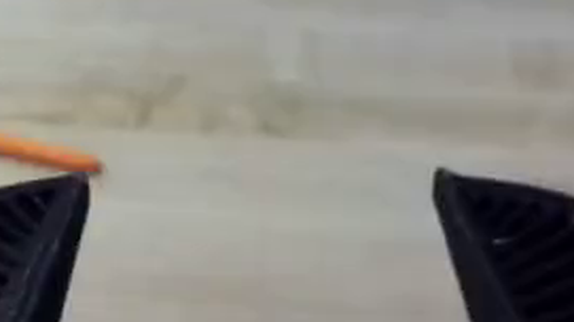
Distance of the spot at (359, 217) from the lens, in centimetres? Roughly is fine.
40

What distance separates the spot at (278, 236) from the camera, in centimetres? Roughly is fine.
39

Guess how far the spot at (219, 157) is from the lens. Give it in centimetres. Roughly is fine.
42

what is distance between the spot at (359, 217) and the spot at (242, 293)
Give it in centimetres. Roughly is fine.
7

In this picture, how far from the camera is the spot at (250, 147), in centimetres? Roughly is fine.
43

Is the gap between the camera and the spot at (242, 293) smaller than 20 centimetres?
no

